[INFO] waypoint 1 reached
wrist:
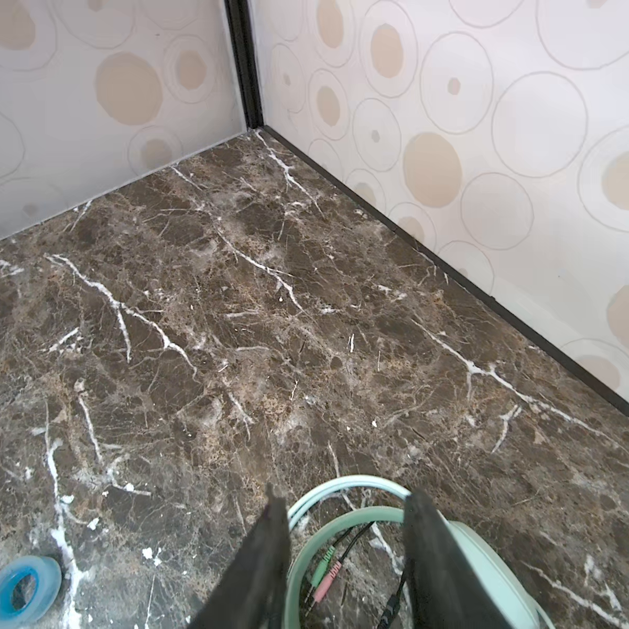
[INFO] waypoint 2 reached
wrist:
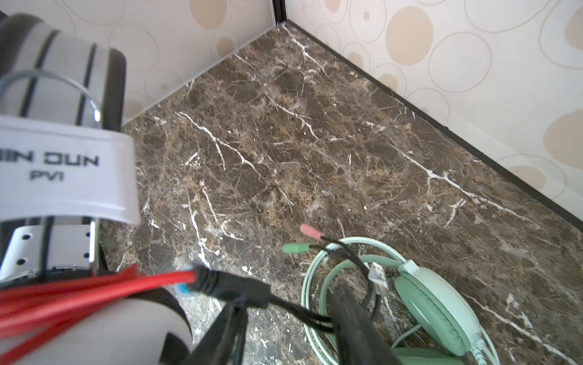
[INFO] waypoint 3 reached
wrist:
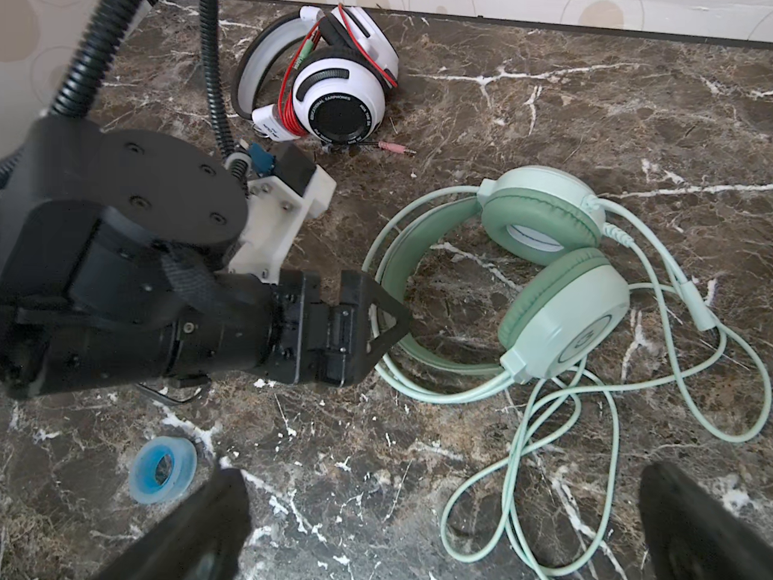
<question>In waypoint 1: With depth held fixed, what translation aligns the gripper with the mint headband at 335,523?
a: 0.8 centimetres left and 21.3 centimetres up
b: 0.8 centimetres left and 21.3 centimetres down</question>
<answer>b</answer>
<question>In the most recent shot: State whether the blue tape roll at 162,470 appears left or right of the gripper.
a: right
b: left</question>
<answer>b</answer>
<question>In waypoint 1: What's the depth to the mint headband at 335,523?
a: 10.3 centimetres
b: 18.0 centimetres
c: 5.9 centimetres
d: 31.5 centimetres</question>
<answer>d</answer>
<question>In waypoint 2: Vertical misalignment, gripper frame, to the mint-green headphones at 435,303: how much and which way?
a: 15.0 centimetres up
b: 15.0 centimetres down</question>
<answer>b</answer>
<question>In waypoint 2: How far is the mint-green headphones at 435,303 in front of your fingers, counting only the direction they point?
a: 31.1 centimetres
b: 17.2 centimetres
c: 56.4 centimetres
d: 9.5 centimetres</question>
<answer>d</answer>
